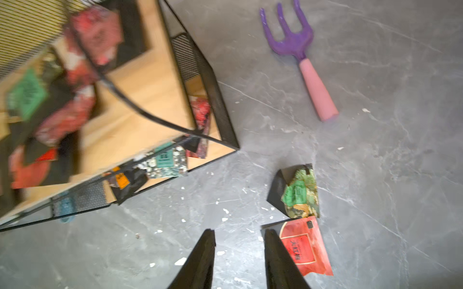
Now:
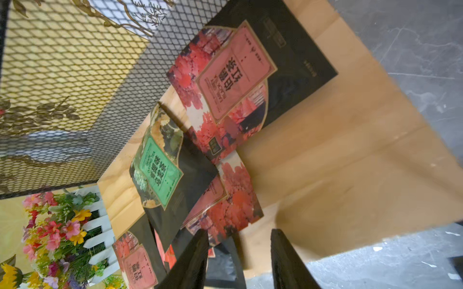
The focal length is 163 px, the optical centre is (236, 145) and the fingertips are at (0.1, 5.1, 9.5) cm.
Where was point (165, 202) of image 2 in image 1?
[27, 117]
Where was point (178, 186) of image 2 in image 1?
[42, 105]
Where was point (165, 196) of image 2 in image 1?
[29, 113]
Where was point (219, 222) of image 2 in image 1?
[63, 131]
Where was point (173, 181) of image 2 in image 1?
[39, 101]
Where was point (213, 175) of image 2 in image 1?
[68, 100]
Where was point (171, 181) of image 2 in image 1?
[37, 101]
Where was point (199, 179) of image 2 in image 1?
[57, 102]
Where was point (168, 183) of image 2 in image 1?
[35, 103]
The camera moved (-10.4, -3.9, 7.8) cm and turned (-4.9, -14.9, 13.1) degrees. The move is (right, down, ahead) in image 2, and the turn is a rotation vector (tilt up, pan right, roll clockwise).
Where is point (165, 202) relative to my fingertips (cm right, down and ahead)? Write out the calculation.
In image 1: (27, 117)
Lens distortion: small, but non-square pixels can throw off triangulation
Depth by eye ≈ 13.5 cm
Right of the camera ≈ -5.9 cm
Down from the camera ≈ 4.4 cm
Offset = (right, down, depth) − fingertips = (-5.9, 4.4, 13.5) − (0.1, 5.1, 9.5) = (-6.0, -0.7, 4.0) cm
Between the fingers? no
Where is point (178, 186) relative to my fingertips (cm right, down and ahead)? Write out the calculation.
In image 1: (42, 105)
Lens distortion: small
Corrected for the turn = (42, 105) rotated by (4.9, 14.9, -13.1) degrees = (116, 132)
Parallax in x = 116 − 178 = -62 px
Pixels from centre = 116 − 236 = -120 px
Depth = (focal length × move right − pixels from centre × move ahead) / parallax = (163 × (-10.4) − (-120) × 7.8) / (-62) = (-1695.2 − (-936)) / (-62) = -759.2 / (-62) = 12.2 cm
Right of the camera ≈ -4.4 cm
Down from the camera ≈ 2.9 cm
Offset = (right, down, depth) − fingertips = (-4.4, 2.9, 12.2) − (0.1, 5.1, 9.5) = (-4.5, -2.2, 2.7) cm
Between the fingers? no
